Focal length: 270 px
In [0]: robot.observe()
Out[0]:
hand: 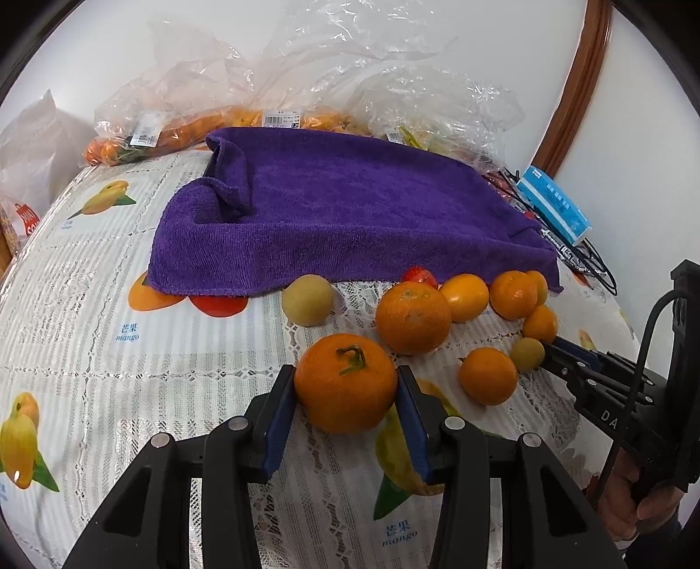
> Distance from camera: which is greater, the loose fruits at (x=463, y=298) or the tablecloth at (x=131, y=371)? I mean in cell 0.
loose fruits
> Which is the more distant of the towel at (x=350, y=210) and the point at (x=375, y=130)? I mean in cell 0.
point at (x=375, y=130)
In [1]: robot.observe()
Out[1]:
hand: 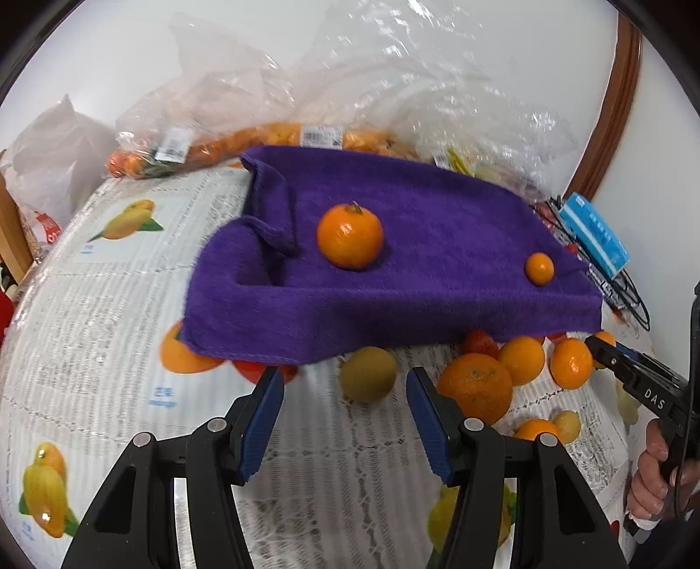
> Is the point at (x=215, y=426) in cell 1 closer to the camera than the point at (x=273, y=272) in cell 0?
yes
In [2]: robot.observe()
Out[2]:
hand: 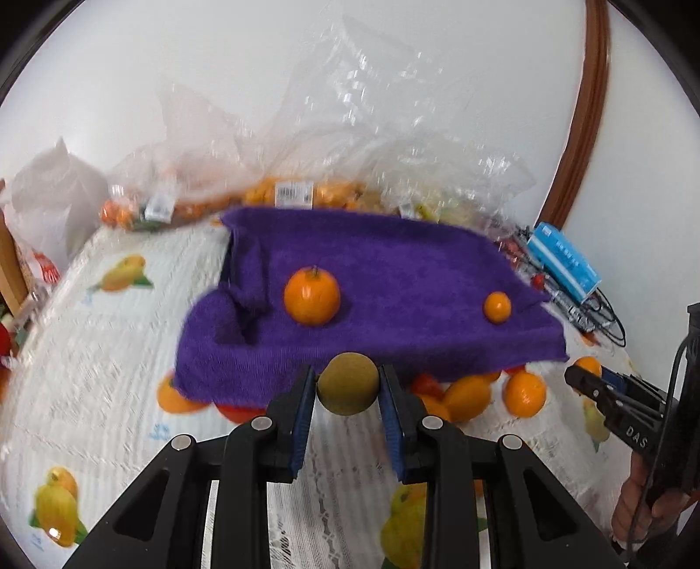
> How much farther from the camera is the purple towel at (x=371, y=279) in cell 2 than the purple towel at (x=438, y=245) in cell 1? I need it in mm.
50
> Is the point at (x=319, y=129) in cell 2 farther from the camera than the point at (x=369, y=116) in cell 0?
no
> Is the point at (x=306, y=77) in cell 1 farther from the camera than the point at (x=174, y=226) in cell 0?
yes
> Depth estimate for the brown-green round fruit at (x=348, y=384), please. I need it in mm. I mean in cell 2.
106
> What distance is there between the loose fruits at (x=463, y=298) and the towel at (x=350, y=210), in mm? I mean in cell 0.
124
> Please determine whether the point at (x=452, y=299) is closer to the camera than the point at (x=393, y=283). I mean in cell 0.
yes
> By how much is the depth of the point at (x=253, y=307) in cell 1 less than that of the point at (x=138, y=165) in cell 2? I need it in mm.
107
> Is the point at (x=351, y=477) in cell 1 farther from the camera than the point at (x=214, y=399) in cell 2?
no
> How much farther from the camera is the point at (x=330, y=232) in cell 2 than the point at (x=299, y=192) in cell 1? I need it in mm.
71
